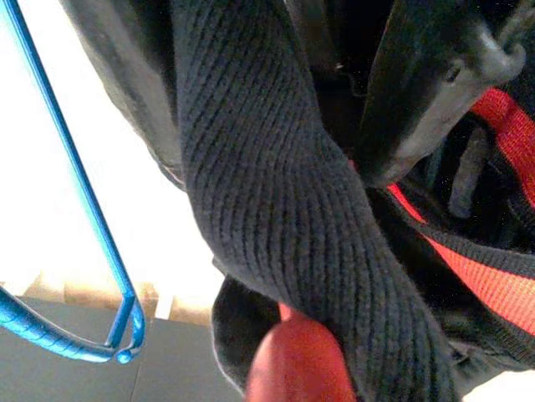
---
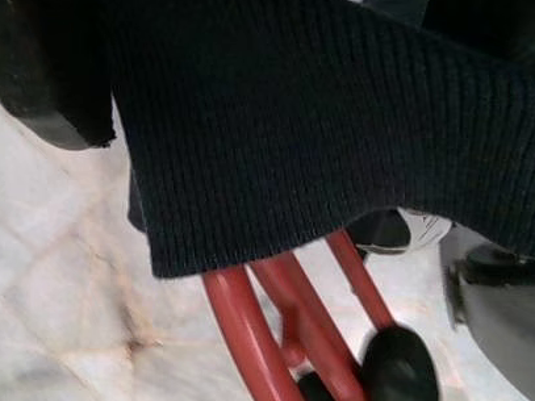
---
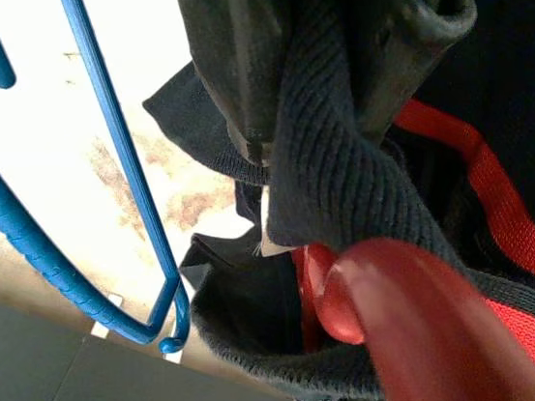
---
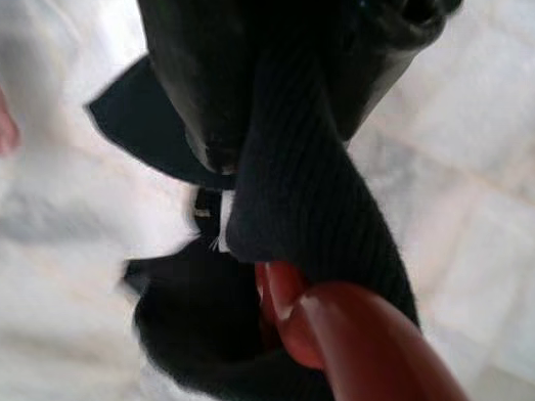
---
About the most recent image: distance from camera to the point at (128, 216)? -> 65.2 centimeters
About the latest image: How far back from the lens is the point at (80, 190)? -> 64.4 centimeters
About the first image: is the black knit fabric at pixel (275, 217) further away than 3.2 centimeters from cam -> yes
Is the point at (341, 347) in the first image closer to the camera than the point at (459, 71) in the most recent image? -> yes
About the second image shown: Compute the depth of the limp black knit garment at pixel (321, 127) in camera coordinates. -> 7.4 centimeters
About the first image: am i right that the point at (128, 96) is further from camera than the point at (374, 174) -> no
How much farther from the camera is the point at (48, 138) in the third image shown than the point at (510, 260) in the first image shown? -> 77.4 centimeters
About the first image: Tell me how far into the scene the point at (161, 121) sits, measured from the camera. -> 6.3 centimeters
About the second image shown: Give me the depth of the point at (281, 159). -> 7.5 centimeters
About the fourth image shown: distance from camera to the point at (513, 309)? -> 73.7 centimeters
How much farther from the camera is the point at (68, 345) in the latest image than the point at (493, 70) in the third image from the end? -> 60.8 centimeters
